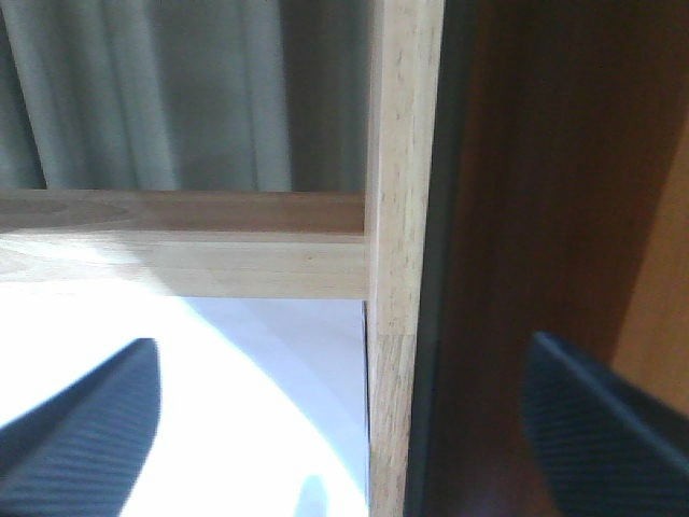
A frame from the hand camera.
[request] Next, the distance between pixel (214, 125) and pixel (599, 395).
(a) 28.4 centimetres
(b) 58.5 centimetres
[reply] b
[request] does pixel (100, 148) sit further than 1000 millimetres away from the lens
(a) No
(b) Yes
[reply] a
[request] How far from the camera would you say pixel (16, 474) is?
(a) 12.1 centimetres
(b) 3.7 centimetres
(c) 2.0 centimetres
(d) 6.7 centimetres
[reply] d
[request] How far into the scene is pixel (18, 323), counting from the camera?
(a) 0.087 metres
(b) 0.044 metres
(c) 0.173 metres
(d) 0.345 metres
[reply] d
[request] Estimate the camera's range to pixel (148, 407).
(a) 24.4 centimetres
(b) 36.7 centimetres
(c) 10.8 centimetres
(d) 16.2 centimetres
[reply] c
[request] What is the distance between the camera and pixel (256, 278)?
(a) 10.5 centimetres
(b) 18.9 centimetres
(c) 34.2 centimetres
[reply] c
